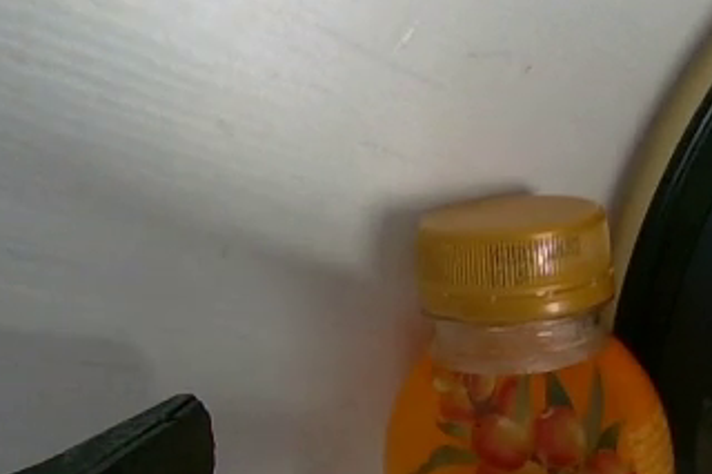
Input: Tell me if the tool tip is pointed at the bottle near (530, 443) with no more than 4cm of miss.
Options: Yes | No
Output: Yes
